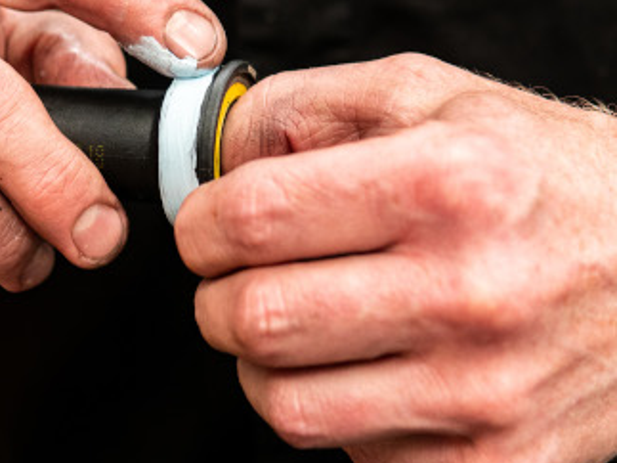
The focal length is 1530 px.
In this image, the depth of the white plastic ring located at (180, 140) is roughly 16.3 inches.
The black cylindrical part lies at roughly 16.7 inches from the camera.
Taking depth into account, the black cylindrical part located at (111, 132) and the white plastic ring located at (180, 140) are 0.8 inches apart.
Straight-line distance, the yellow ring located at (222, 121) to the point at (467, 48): 4.3 inches.
